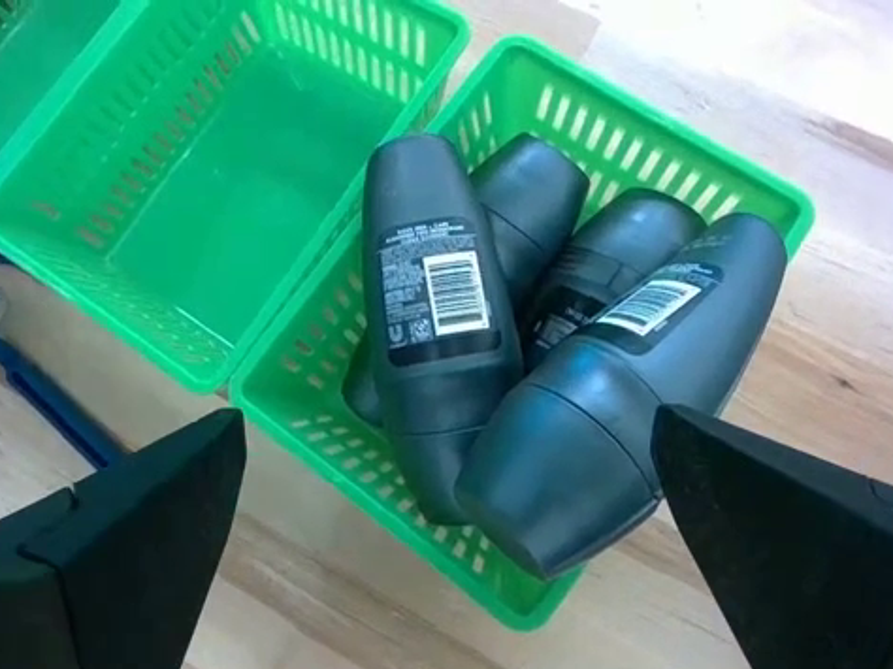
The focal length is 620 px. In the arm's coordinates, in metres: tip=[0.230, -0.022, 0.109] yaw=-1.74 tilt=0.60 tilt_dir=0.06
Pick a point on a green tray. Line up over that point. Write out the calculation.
Green tray: pixel (633, 153)
Spot straight below the gripper: (477, 451)
Gap right in the picture ≈ 0.052 m
Gap up in the picture ≈ 0.100 m
Picture right, in the arm's axes = (cos(yaw), sin(yaw)) = (cos(-1.74), sin(-1.74)) = (-0.168, -0.986)
Picture up, in the arm's axes = (-sin(yaw), cos(yaw)) = (0.986, -0.168)
Move = gap right × picture right + gap up × picture up = 0.052 × (-0.168, -0.986) + 0.100 × (0.986, -0.168) = (0.090, -0.068) m
Target = tip + move = (0.230, -0.022) + (0.090, -0.068) = (0.320, -0.090) m
Length of the move = √(0.090² + (-0.068)²) = 0.113 m
Lined up already (within 0.02 m)? 0.113 ≥ 0.02, so no
